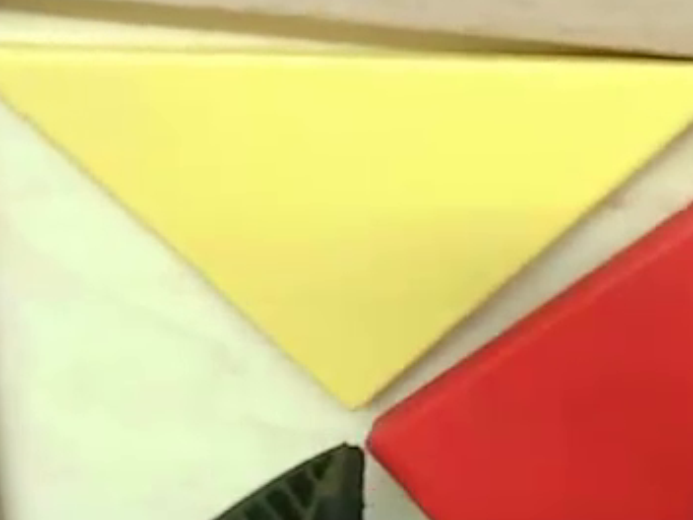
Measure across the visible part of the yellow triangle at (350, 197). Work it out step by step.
Actual size ≈ 4.8 cm
Edge pixels: (346, 404), (353, 56)
Apparent size = √((353 − 346)² + (404 − 56)²) = 348 px
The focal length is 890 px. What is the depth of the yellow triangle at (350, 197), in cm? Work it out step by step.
Depth = focal length × actual size / apparent size = 890 × 4.8 / 348 = 12.3 cm
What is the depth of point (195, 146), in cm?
11.3
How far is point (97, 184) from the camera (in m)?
0.117
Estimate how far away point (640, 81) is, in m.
0.109
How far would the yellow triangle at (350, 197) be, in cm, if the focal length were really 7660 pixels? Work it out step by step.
Depth = focal length × actual size / apparent size = 7660 × 4.8 / 348 = 105.7 cm
